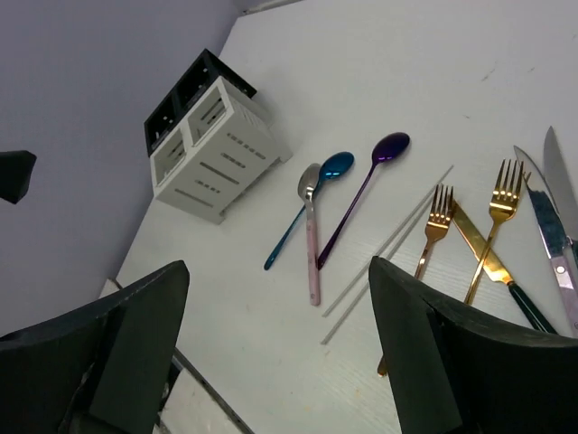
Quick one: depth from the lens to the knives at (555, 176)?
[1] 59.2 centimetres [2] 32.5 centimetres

2

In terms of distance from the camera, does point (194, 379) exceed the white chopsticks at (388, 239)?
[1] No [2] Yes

2

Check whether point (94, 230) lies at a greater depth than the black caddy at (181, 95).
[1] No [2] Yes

2

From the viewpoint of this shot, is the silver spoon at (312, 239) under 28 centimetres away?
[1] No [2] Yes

1

